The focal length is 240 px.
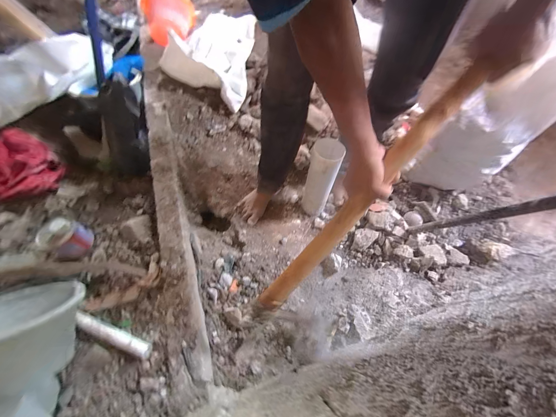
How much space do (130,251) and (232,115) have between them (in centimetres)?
66.9

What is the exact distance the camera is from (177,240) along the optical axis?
741 millimetres

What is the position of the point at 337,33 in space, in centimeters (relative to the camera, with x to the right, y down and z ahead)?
(8.7, -25.8, 35.2)

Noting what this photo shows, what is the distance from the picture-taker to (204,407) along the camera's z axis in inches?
21.25

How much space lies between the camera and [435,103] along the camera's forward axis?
15.88 inches

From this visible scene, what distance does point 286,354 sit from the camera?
26.58 inches

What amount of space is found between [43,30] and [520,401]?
1.495 m

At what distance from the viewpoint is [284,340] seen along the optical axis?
69.6 cm

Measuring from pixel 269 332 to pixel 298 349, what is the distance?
0.358ft

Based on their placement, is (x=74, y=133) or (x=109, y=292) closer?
(x=109, y=292)

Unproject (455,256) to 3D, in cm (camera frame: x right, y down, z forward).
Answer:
(62.8, 16.8, 84.5)

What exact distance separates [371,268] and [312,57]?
70.0 centimetres

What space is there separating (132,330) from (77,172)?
0.666 metres

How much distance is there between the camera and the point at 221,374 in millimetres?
655

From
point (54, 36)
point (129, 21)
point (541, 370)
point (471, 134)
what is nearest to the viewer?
point (541, 370)

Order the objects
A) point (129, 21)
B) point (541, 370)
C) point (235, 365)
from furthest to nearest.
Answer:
point (129, 21) → point (235, 365) → point (541, 370)

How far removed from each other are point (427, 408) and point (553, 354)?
13.8 cm

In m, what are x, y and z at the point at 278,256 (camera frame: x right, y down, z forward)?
(0.001, 0.165, 0.817)

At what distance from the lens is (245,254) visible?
0.792 meters

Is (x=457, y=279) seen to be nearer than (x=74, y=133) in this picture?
Yes

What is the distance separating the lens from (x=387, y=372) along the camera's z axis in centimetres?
34.0

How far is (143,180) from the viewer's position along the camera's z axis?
0.899 m

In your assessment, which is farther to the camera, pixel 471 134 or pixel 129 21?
pixel 129 21
